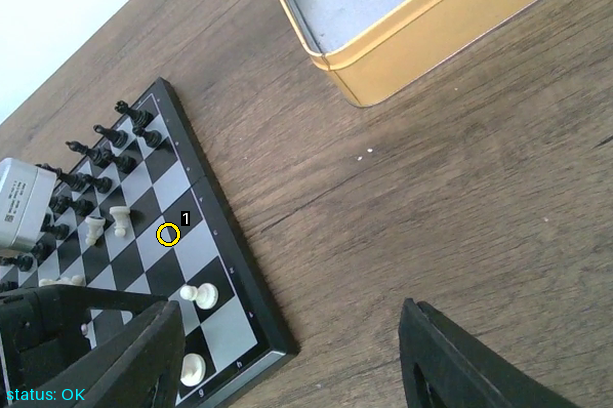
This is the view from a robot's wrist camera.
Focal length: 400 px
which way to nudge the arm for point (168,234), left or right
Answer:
Left, as far as I can tell.
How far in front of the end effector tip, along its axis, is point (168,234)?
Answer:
181 mm along the approach axis.
